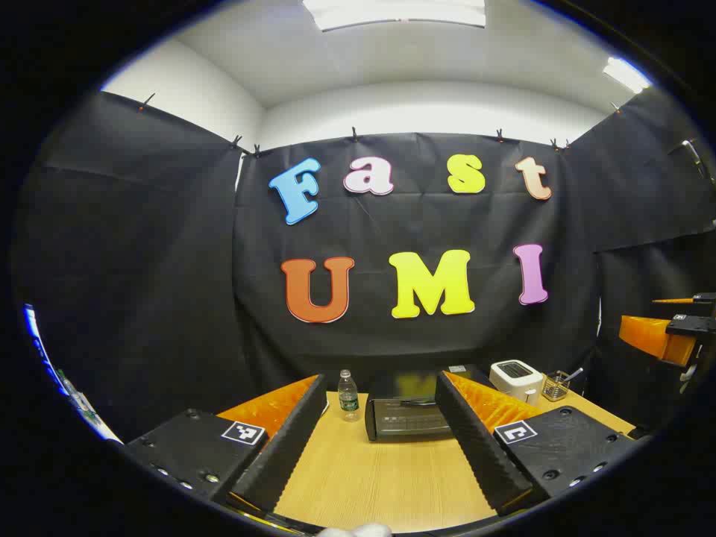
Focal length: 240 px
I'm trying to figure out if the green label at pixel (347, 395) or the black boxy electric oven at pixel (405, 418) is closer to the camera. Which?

the black boxy electric oven

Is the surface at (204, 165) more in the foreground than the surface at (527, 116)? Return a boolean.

true

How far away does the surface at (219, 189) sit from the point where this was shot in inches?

33.8 inches

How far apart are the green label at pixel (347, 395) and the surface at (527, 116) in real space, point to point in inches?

76.9 inches

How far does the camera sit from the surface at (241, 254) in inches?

36.9 inches

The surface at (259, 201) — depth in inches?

38.5 inches

